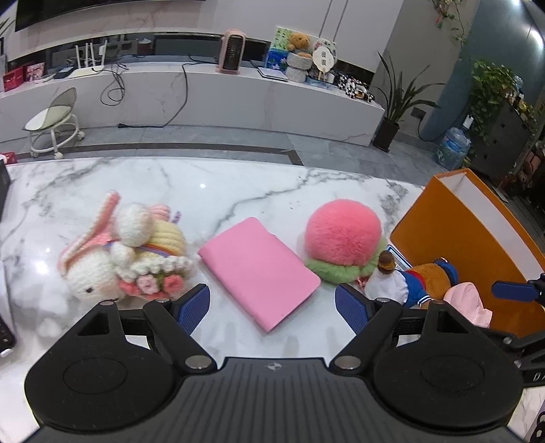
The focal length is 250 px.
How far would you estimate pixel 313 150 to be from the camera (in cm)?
135.7

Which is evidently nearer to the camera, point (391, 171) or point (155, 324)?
point (155, 324)

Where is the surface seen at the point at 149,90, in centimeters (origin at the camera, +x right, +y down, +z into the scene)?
(-61.8, -68.2, 102.0)

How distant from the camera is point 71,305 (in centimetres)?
17.1

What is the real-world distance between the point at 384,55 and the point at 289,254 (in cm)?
181.3

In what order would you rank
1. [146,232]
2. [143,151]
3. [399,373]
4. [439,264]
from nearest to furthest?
[399,373] < [146,232] < [439,264] < [143,151]

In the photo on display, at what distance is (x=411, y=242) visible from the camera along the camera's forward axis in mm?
311

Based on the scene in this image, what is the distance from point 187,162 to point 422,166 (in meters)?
1.950

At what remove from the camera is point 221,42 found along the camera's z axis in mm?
1176

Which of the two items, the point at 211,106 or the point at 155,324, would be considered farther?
the point at 211,106

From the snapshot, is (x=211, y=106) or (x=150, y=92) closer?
(x=150, y=92)

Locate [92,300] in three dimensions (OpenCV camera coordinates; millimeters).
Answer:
(-143, 57, 157)

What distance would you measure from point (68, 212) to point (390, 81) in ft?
6.113

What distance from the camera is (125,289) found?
167 millimetres

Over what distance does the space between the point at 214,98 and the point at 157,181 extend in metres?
1.054

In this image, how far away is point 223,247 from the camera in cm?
23.9

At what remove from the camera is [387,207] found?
0.403 m

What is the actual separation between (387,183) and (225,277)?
38.1 centimetres

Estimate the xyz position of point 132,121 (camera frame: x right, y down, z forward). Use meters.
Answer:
(-0.747, -0.562, 1.110)

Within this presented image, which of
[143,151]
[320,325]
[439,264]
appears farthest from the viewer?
[143,151]

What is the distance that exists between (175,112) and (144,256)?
1.241m

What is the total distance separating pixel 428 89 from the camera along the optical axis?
5.248 feet

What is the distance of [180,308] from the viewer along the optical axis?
0.336ft
